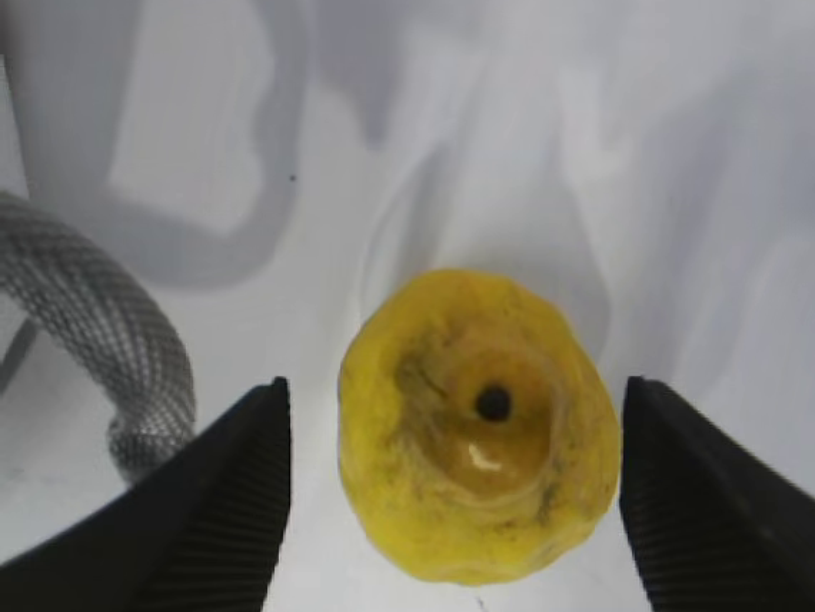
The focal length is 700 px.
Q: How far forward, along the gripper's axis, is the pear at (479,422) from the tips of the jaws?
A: 0.9 centimeters
